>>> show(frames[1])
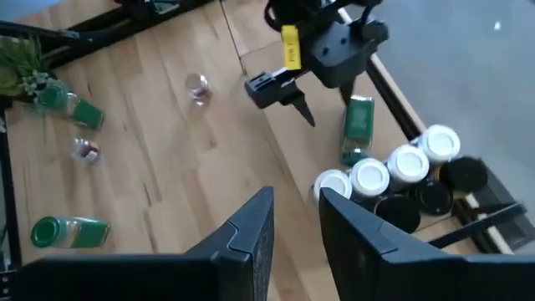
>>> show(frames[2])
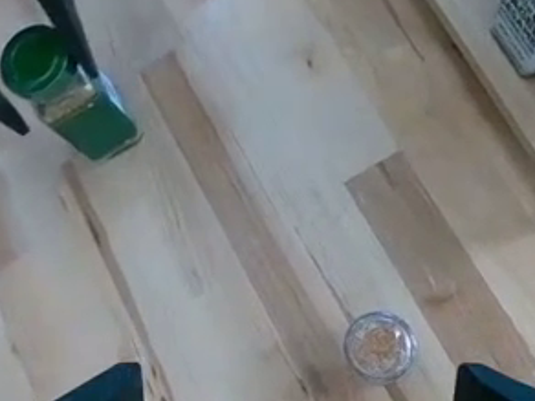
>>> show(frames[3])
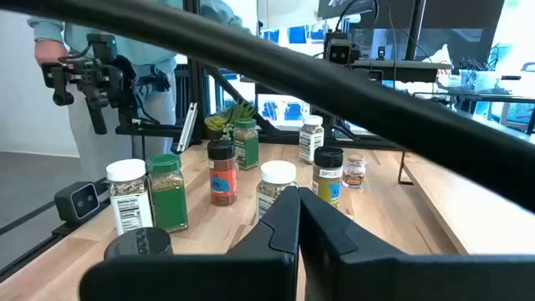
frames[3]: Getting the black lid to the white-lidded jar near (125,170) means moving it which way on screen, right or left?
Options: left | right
left
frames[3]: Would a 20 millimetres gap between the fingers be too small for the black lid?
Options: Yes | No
Yes
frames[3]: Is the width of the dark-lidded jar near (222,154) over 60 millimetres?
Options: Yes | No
No
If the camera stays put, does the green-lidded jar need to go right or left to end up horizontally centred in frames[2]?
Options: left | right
right
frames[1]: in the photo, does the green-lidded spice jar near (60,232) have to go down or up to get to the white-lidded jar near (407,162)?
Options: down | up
up
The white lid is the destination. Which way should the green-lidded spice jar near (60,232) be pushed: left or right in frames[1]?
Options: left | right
right
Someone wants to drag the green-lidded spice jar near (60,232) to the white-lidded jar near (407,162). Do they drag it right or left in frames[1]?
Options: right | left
right
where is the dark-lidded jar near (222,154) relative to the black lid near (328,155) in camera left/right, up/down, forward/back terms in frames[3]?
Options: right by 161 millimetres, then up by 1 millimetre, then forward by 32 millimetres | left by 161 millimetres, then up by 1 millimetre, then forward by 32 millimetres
left by 161 millimetres, then up by 1 millimetre, then forward by 32 millimetres
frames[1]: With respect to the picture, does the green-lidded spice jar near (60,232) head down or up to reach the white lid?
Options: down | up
up
